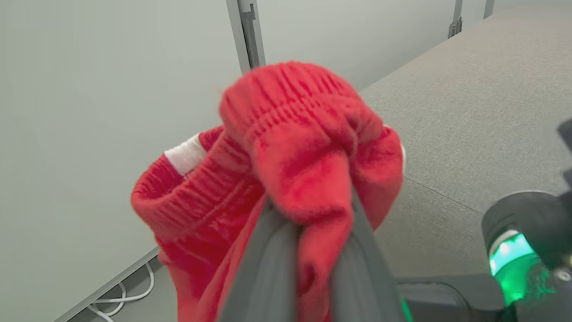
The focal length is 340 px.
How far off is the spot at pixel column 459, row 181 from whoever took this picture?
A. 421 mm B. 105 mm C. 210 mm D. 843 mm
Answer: A. 421 mm
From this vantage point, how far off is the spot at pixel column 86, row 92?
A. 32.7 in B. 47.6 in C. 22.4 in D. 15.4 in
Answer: C. 22.4 in
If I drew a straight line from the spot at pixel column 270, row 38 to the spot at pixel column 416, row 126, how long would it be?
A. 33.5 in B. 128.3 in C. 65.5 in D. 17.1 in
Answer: D. 17.1 in
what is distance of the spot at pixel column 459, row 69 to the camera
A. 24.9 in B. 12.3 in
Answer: A. 24.9 in
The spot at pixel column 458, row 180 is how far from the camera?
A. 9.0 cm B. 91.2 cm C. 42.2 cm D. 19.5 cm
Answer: C. 42.2 cm
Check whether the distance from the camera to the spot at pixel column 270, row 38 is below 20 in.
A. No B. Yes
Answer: A. No
